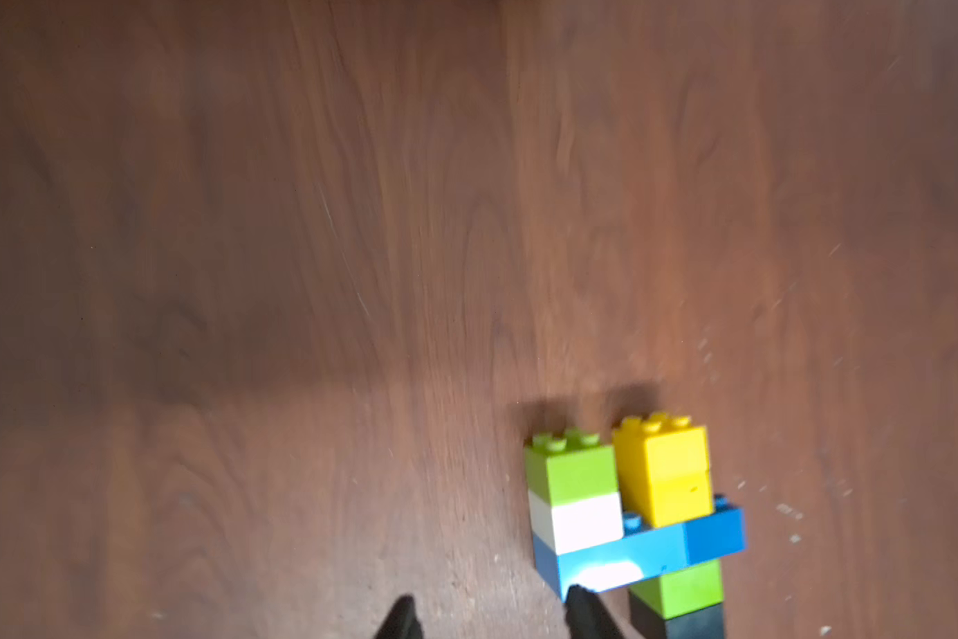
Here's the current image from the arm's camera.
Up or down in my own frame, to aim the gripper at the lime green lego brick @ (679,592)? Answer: The gripper should go down.
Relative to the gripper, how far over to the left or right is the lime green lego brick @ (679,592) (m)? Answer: Close to 0.076 m right.
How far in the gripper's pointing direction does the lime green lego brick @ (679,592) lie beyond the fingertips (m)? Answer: Looks like 0.071 m.
